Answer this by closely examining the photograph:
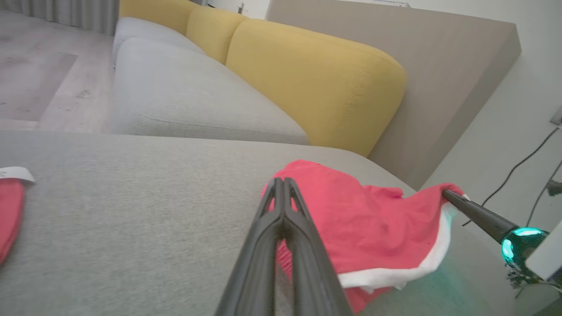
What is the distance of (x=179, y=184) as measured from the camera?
24.1 cm

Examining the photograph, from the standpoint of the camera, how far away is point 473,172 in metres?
0.846

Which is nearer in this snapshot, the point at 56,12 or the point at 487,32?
the point at 487,32

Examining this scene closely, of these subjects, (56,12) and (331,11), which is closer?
(331,11)

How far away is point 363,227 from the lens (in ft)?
0.758

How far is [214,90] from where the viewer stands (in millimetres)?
682

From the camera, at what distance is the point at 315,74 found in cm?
81.2

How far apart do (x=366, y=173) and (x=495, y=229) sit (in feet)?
1.105

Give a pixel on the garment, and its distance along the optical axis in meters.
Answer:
[364,224], 0.233 meters

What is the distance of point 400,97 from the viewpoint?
2.650 feet

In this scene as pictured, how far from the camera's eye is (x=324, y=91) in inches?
30.70

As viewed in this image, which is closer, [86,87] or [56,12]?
[86,87]

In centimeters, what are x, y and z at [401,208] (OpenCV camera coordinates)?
(16.3, 5.5, 28.9)

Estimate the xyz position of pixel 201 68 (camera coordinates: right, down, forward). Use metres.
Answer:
(-0.328, -0.411, 0.876)

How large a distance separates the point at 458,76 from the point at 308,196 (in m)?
0.828

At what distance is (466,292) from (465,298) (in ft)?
0.046

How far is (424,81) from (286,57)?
1.878 feet

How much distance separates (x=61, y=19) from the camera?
7.203 feet
